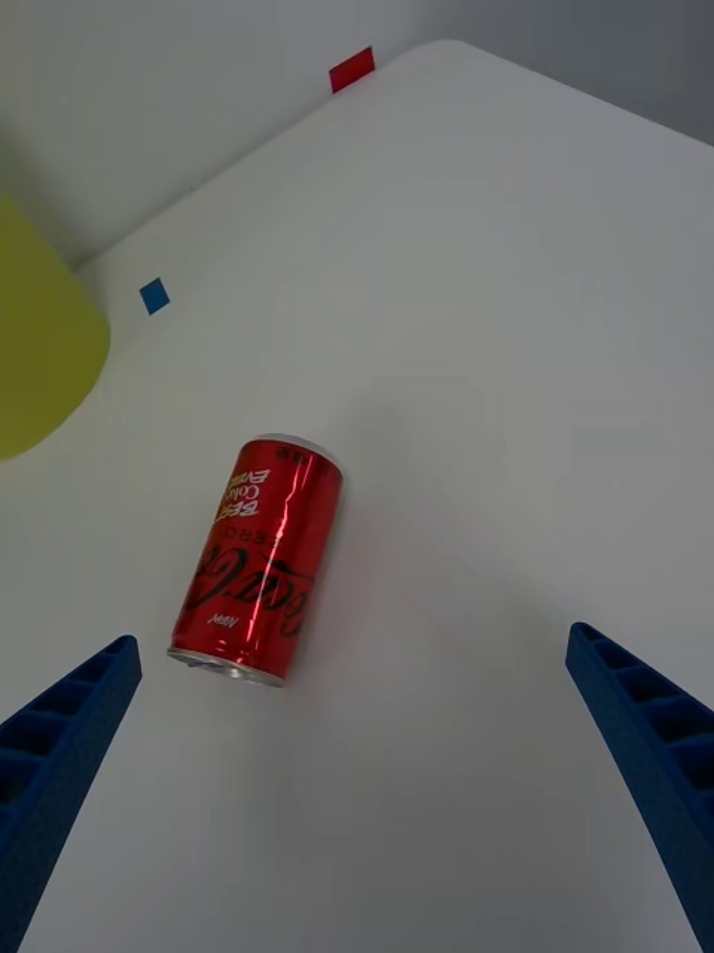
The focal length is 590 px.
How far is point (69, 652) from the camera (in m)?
0.307
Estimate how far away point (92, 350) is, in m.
0.416
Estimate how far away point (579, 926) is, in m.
0.187
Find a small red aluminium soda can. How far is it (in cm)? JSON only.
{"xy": [249, 597], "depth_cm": 23.5}
